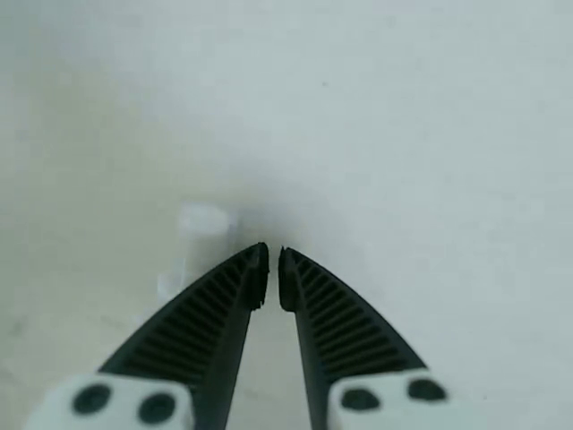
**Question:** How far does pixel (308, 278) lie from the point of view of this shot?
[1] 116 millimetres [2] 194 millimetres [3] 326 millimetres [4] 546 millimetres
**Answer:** [1] 116 millimetres

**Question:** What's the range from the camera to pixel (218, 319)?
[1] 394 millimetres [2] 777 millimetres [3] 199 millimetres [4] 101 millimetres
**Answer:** [4] 101 millimetres

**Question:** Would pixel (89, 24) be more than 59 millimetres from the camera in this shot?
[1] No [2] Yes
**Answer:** [2] Yes

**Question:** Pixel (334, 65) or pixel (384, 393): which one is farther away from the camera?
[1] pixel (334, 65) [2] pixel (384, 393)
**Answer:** [1] pixel (334, 65)

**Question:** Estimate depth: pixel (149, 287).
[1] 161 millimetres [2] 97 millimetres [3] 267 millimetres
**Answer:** [1] 161 millimetres

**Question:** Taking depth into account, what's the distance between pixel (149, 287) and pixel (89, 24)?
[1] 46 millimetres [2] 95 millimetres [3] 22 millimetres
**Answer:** [2] 95 millimetres

